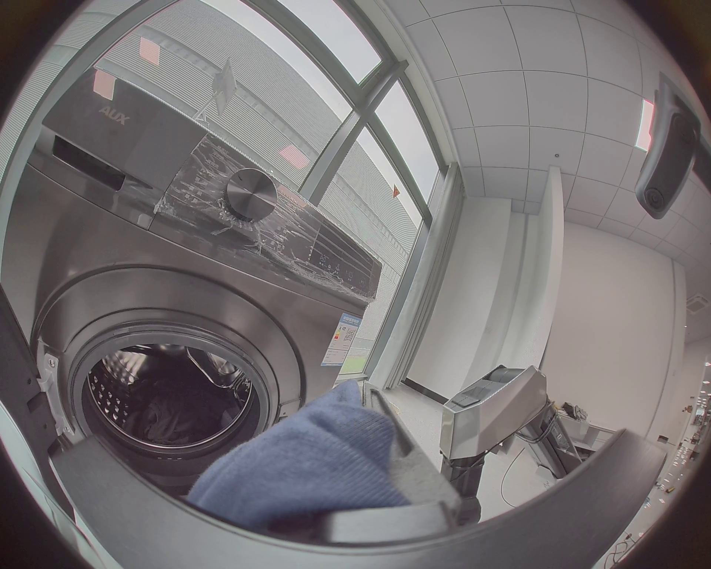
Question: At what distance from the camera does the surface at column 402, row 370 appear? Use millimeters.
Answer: 2071

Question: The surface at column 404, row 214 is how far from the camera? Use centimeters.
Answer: 186.1

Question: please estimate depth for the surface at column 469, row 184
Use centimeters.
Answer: 228.1

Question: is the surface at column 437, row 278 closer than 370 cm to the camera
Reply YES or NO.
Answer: YES

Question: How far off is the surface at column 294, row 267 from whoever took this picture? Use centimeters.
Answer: 24.7

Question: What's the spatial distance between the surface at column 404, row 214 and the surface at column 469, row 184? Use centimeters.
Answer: 137.7

